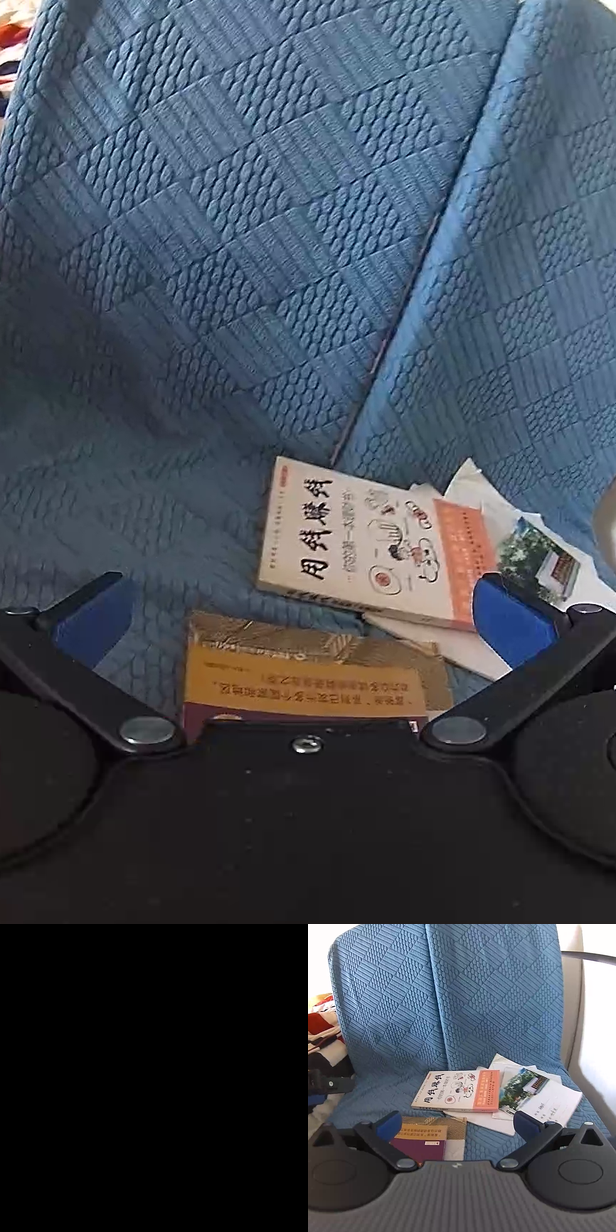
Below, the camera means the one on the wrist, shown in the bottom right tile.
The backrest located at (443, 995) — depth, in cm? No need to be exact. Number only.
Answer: 39
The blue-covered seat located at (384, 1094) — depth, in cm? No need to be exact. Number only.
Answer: 47
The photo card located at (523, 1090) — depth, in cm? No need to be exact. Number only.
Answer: 40
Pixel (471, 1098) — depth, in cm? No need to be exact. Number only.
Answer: 39
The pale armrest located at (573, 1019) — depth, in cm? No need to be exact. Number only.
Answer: 46
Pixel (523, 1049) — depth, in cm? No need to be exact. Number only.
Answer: 49
